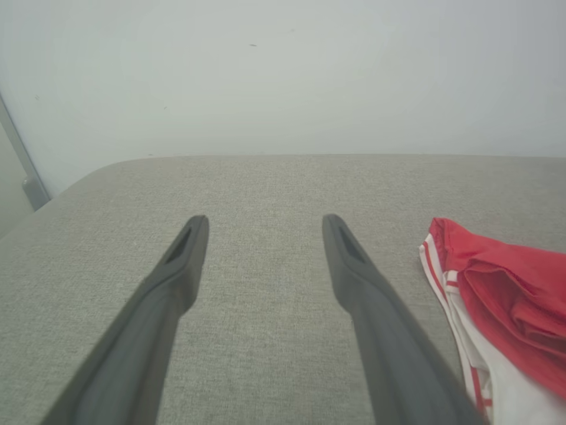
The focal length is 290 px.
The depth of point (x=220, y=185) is 0.392 m.
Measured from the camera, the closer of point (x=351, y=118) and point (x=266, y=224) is point (x=266, y=224).
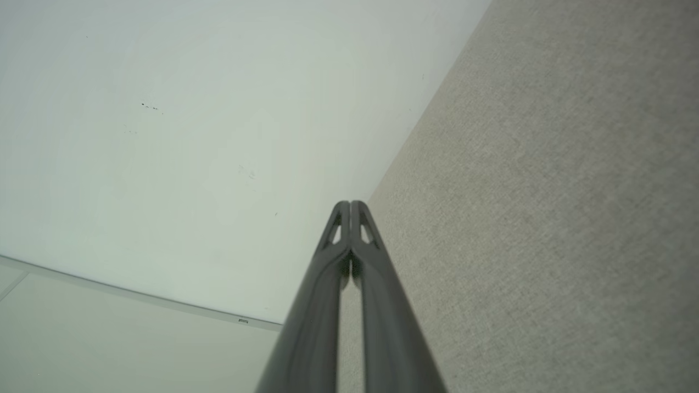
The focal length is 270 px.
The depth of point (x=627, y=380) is 0.109 m.
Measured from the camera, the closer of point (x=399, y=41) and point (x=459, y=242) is point (x=459, y=242).
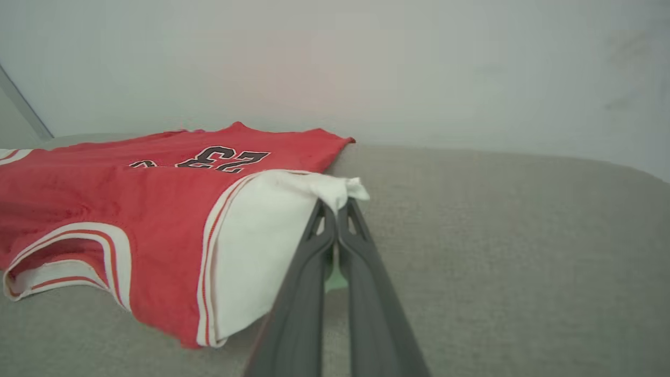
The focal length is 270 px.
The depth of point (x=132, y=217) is 0.206 m.
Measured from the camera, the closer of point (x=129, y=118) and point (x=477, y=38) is point (x=477, y=38).
